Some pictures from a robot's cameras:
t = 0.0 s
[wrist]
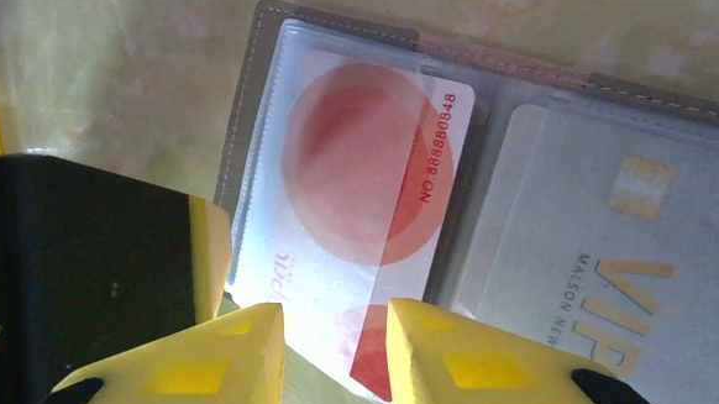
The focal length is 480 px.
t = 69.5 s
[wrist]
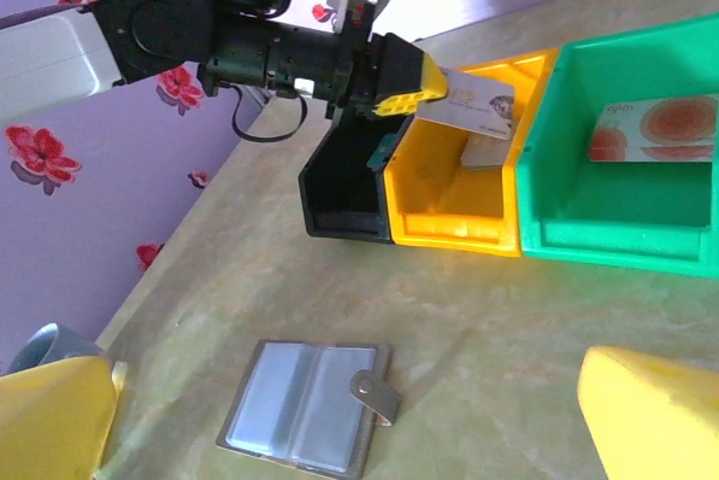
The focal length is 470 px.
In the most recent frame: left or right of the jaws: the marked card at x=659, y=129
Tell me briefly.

Hmm, right.

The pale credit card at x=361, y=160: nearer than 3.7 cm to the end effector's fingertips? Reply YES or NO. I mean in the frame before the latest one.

NO

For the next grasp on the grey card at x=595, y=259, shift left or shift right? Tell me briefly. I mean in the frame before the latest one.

Pretty sure it's right.

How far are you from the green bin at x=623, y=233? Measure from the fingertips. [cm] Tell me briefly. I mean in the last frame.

The fingertips are 26.8 cm from the green bin at x=623, y=233.

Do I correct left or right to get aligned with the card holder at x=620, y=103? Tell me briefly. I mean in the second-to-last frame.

right

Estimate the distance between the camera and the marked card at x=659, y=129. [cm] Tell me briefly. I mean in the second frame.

Around 35.9 cm.

